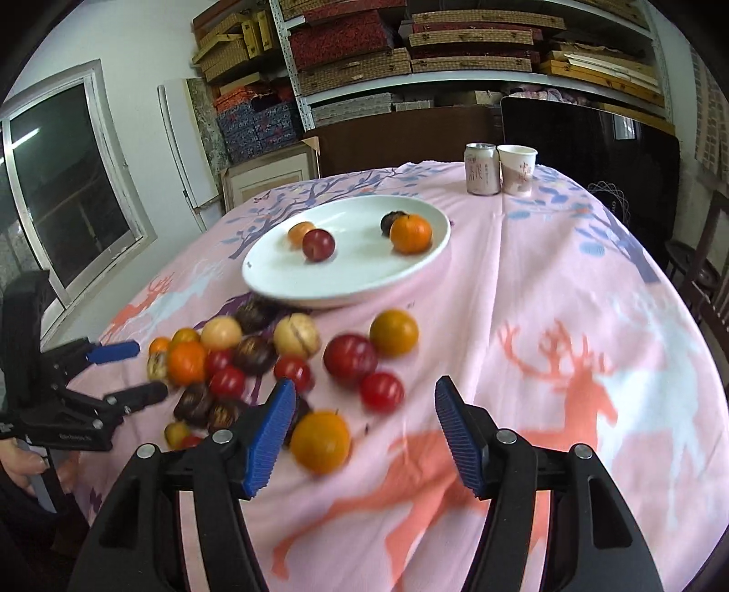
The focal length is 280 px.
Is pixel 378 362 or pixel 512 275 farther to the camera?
pixel 512 275

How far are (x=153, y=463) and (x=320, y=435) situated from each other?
10.4 centimetres

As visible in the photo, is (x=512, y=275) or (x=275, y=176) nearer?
(x=512, y=275)

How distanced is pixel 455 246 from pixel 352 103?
1.193m

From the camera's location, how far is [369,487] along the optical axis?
0.141 meters

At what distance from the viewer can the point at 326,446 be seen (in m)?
0.145

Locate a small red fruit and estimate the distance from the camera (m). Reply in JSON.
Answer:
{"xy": [381, 390], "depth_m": 0.174}

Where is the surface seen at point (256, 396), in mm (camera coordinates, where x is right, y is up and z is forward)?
(-92, -72, 215)

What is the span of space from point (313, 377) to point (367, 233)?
0.234 m

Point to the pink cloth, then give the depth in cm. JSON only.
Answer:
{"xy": [569, 283], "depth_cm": 22.5}

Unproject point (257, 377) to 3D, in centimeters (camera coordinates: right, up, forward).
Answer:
(-9.7, -5.9, 23.0)

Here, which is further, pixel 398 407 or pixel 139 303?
pixel 139 303

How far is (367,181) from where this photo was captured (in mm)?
602

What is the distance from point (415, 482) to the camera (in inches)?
5.43

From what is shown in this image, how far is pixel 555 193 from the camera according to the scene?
385 mm

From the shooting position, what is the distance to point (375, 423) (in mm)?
177

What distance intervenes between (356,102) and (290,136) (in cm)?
42.8

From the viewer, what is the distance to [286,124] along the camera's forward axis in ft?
4.061

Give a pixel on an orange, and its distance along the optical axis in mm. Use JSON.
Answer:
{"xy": [320, 441], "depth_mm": 146}

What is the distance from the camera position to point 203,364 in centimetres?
22.7
